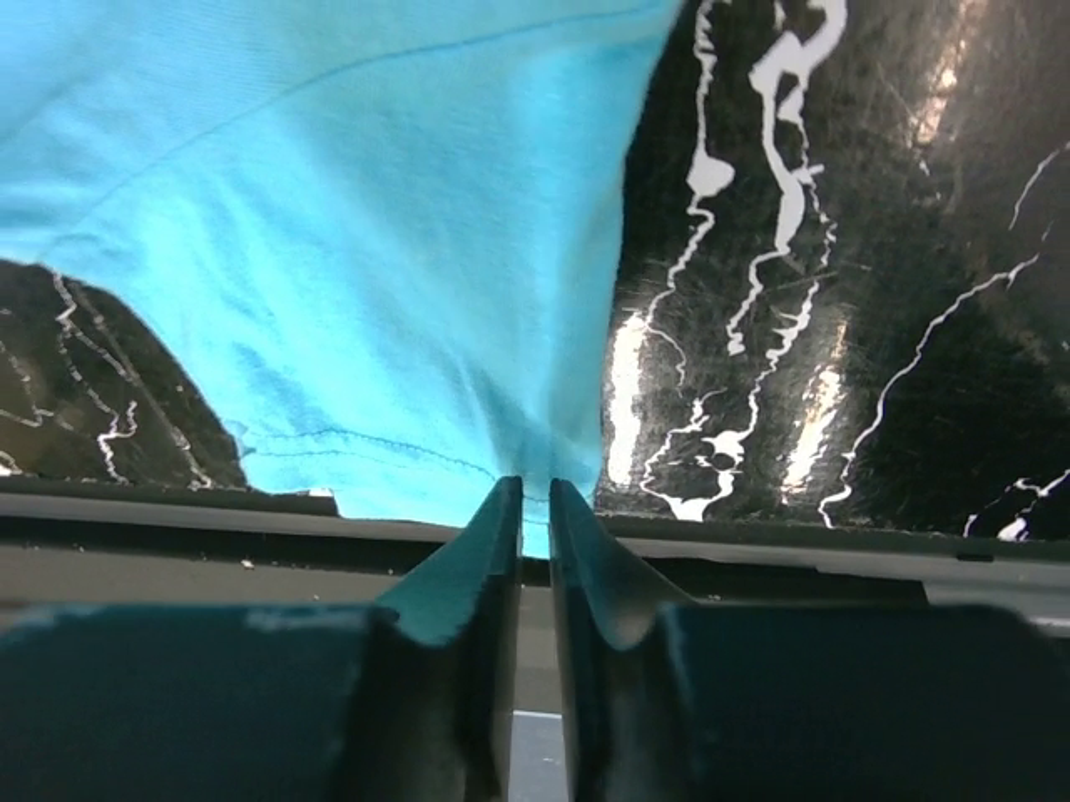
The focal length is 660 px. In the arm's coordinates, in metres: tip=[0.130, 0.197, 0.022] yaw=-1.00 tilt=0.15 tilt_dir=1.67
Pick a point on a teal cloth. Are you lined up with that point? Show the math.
Teal cloth: pixel (351, 204)
Where the gripper would land: (539, 460)
Gap right in the picture ≈ -0.032 m
Gap up in the picture ≈ 0.065 m
Picture right, in the arm's axes = (cos(yaw), sin(yaw)) = (cos(-1.00), sin(-1.00)) = (0.540, -0.841)
Picture up, in the arm's axes = (-sin(yaw), cos(yaw)) = (0.841, 0.540)
Move = gap right × picture right + gap up × picture up = -0.032 × (0.540, -0.841) + 0.065 × (0.841, 0.540) = (0.037, 0.062) m
New position = tip + move = (0.130, 0.197) + (0.037, 0.062) = (0.167, 0.259) m
Length of the move = √(0.037² + 0.062²) = 0.072 m
Lined up (within 0.02 m)? 0.072 ≥ 0.02, so no
